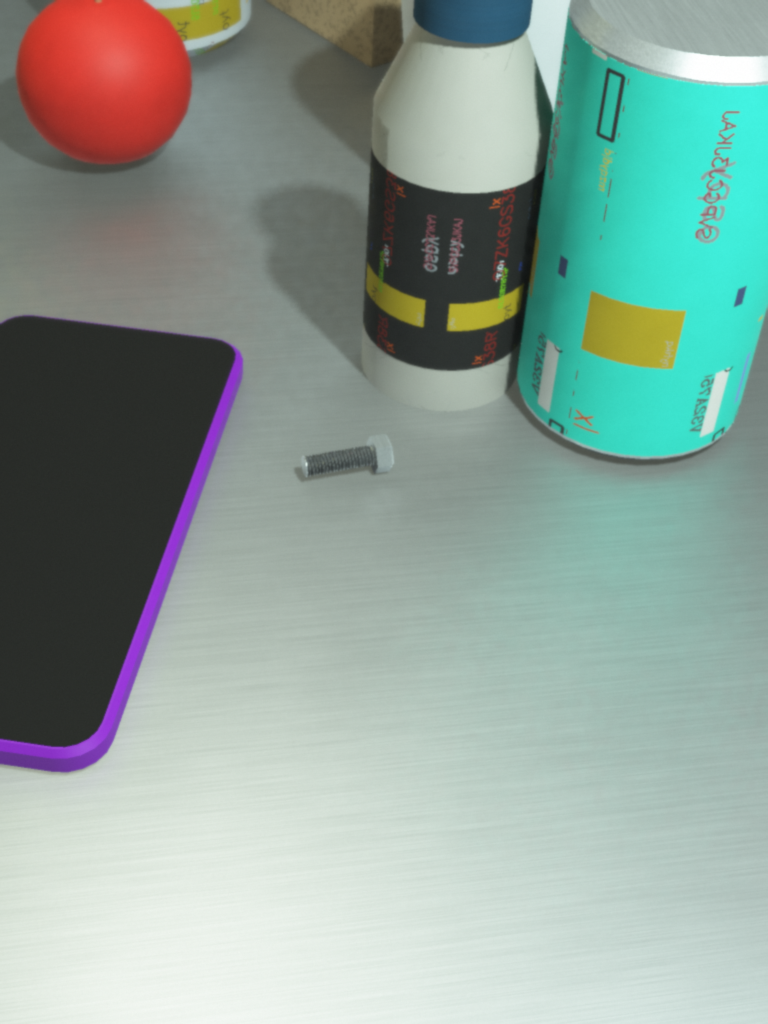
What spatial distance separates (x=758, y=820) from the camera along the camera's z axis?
12.74 inches

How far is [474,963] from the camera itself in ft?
0.966

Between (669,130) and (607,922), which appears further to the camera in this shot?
(669,130)

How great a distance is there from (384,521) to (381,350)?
2.31 inches

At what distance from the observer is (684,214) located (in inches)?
13.90

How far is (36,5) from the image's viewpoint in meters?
0.610

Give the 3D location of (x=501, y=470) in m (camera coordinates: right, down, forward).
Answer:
(0.033, -0.012, 0.407)

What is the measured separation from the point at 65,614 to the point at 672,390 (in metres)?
0.171

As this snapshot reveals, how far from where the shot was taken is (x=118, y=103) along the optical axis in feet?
1.583

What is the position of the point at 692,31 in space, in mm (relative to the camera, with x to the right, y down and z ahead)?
(72, -113, 339)

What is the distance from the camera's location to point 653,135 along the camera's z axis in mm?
342

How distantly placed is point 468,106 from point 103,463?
0.134 m

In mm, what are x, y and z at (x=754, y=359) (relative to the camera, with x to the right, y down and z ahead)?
(116, -48, 451)

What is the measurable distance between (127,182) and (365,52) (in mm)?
129

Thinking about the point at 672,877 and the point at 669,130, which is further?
the point at 669,130

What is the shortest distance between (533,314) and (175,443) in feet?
0.348

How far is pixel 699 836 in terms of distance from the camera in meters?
0.320

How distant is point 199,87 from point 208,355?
0.605 feet

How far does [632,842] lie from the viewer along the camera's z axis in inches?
12.51

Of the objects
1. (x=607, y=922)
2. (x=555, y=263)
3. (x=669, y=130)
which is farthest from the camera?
(x=555, y=263)

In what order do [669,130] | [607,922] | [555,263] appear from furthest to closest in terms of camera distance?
[555,263] → [669,130] → [607,922]

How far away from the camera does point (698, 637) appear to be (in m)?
0.363
